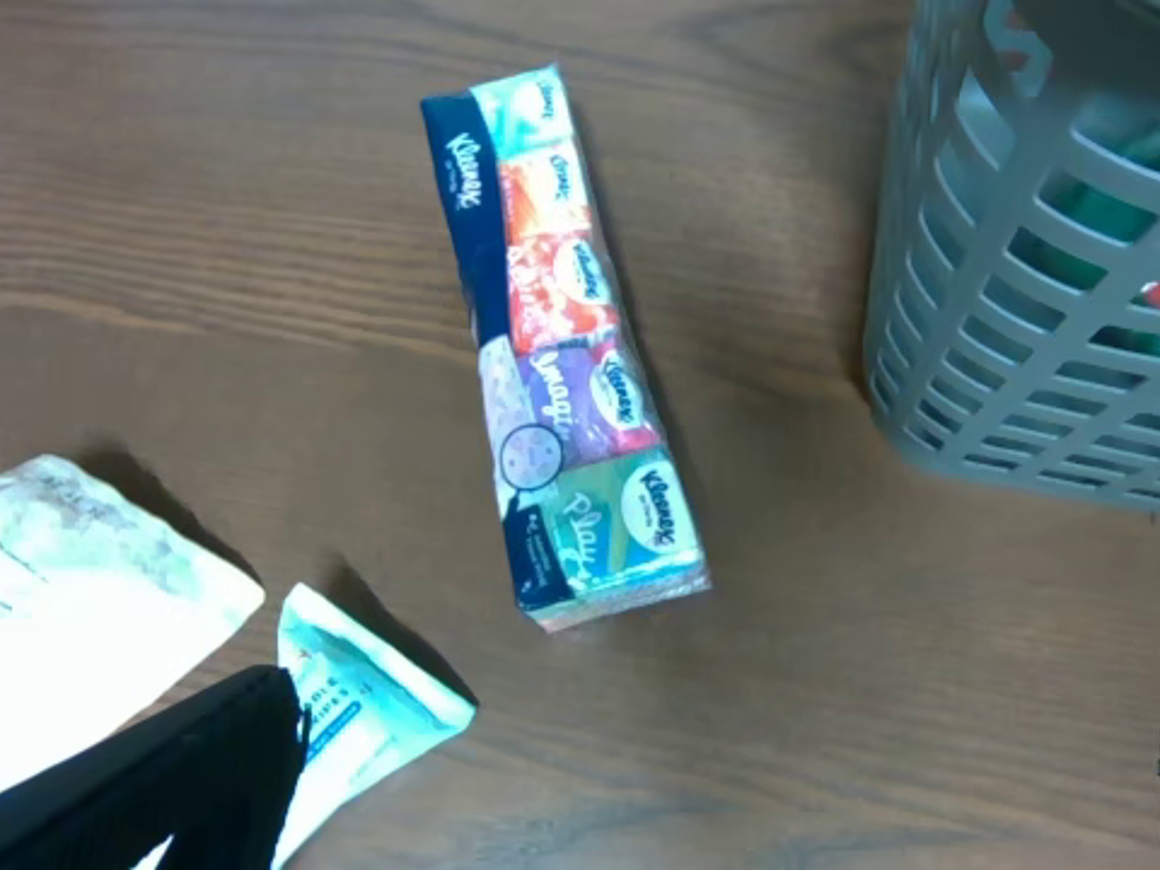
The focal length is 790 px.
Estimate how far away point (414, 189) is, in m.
0.435
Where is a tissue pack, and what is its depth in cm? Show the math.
Pixel: (602, 542)
Edge pixels: (478, 367), (628, 326)
Size in pixels = √((628 - 478)² + (367 - 326)²) = 156 px
Real size ≈ 6.5 cm
Depth = focal length × real size / size in pixels = 790 × 6.5 / 156 = 32.9 cm
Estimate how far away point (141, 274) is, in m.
0.410
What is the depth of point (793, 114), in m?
0.463
